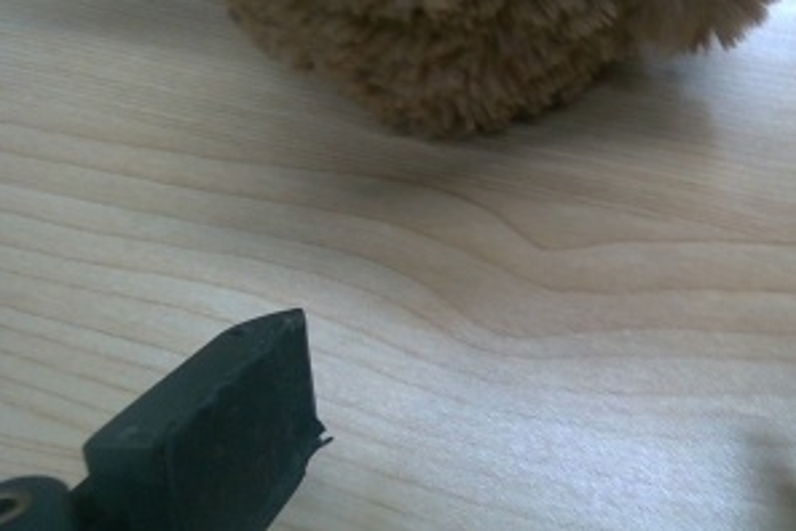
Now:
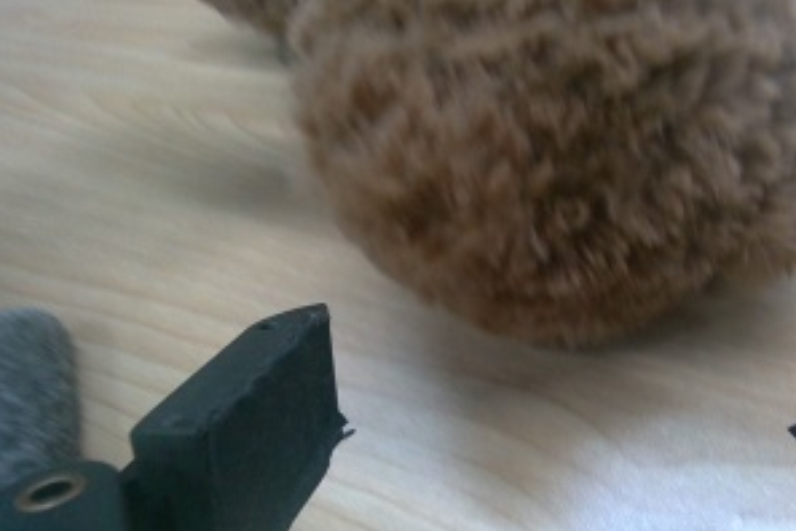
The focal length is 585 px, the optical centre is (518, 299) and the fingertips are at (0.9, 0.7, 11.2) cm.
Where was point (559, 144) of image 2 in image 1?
out of view
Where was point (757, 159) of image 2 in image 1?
out of view
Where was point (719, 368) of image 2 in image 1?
[632, 157]
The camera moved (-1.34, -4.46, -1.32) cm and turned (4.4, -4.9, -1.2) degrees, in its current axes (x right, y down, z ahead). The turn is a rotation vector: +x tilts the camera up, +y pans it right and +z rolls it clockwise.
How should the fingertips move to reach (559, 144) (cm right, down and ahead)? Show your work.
Same point in image 1: out of view, so can't triangulate
Depth by eye ≈ 10.9 cm
Right of the camera = (x - centre x) · depth / focal length = (559 - 518) · 10.9 / 585 = 0.8 cm
Down from the camera = (y - centre y) · depth / focal length = (144 - 299) · 10.9 / 585 = -2.9 cm
Offset = (right, down, depth) - fingertips = (0.8, -2.9, 10.9) - (0.9, 0.7, 11.2) = (-0.1, -3.6, -0.3) cm
Between the fingers? no
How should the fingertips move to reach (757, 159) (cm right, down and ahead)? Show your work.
Same point in image 1: out of view, so can't triangulate
Depth by eye ≈ 12.7 cm
Right of the camera = (x - centre x) · depth / focal length = (757 - 518) · 12.7 / 585 = 5.2 cm
Down from the camera = (y - centre y) · depth / focal length = (159 - 299) · 12.7 / 585 = -3.0 cm
Offset = (right, down, depth) - fingertips = (5.2, -3.0, 12.7) - (0.9, 0.7, 11.2) = (4.3, -3.7, 1.5) cm
Between the fingers? no
